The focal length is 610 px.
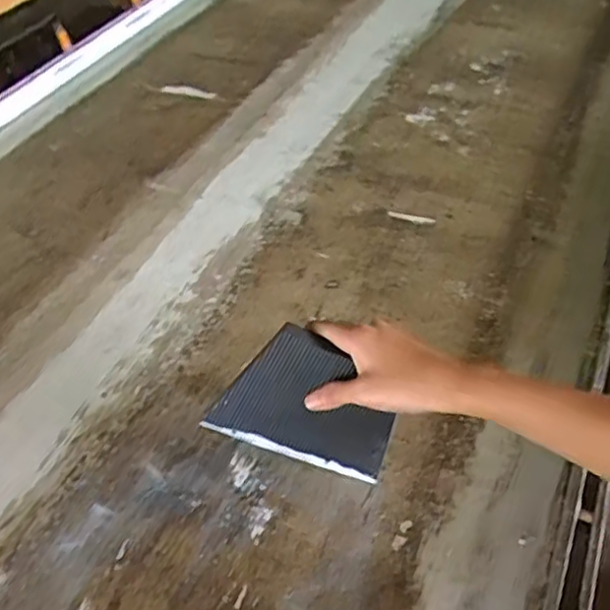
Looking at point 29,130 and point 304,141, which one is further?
point 29,130

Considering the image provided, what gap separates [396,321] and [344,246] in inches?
5.18

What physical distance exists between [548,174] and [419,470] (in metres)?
0.463

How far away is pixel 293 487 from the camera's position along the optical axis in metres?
0.520

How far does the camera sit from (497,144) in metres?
0.840

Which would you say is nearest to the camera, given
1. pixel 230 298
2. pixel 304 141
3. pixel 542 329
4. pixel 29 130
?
pixel 542 329

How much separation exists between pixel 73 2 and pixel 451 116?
51.99 inches

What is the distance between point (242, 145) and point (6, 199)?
34.8 centimetres

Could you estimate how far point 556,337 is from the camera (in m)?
0.601

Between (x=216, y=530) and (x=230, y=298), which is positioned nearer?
(x=216, y=530)

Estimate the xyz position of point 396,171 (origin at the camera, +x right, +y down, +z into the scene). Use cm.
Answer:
(12.0, -17.6, 80.6)

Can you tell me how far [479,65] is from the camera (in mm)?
1008

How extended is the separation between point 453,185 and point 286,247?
236 mm

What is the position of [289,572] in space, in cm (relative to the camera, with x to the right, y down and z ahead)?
(-1.2, 20.7, 47.3)

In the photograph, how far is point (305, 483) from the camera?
1.714ft

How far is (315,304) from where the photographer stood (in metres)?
0.663

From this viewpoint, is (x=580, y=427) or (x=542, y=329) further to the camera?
(x=542, y=329)

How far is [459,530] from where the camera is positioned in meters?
0.481

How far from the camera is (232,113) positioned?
3.247 feet

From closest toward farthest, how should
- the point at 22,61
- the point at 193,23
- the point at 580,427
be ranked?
the point at 580,427
the point at 193,23
the point at 22,61

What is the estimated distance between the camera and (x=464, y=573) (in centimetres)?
46.0

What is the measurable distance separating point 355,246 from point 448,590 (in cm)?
39.2

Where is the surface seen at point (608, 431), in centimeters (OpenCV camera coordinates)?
(18.2, 7.6, 36.6)
